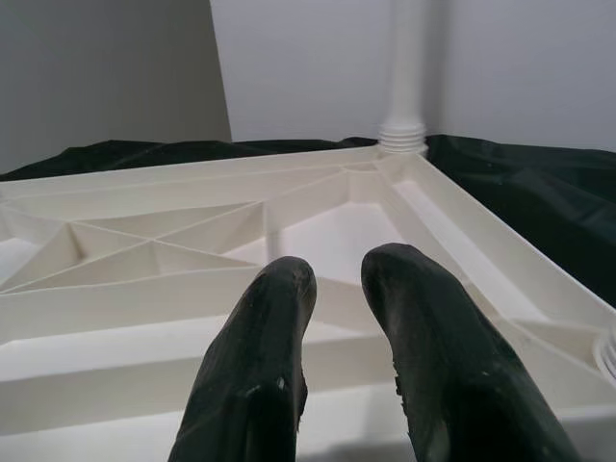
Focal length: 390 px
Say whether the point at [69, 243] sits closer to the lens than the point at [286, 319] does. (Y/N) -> N
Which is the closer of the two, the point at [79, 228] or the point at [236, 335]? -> The point at [236, 335] is closer to the camera.
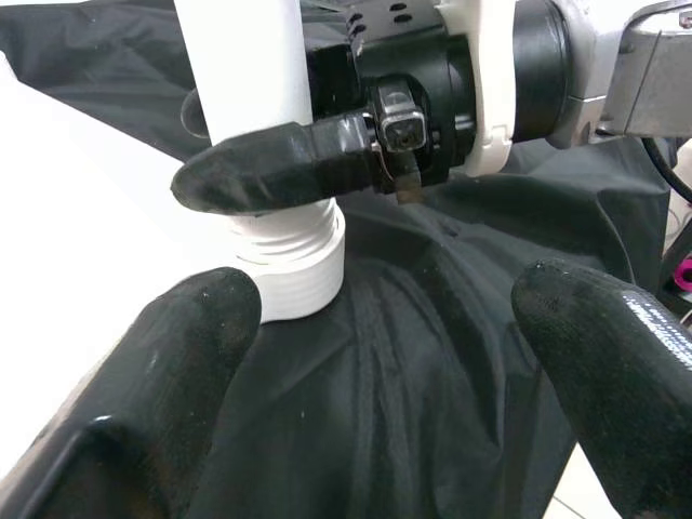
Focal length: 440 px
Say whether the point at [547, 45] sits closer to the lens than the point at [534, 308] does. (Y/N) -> N
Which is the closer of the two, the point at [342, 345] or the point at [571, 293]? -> The point at [571, 293] is closer to the camera.
